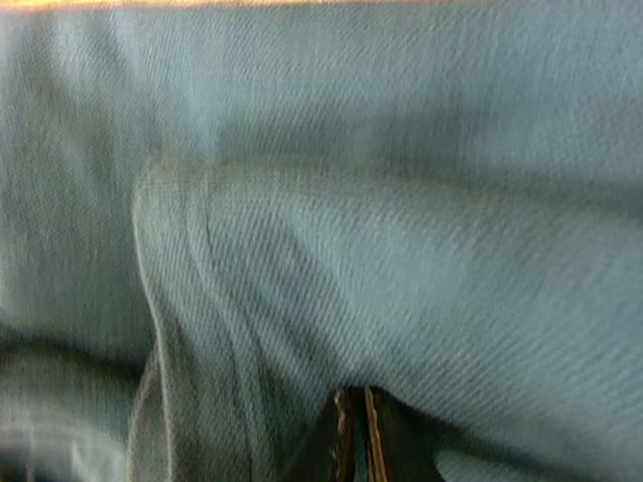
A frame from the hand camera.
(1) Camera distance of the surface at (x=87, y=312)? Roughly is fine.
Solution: 13cm
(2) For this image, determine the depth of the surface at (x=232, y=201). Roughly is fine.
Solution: 10cm
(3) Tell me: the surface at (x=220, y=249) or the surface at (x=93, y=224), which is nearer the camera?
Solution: the surface at (x=220, y=249)
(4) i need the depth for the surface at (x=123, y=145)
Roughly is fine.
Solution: 13cm
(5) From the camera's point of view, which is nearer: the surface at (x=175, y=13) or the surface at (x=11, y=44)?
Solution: the surface at (x=175, y=13)
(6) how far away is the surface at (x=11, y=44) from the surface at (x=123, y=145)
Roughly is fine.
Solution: 5cm
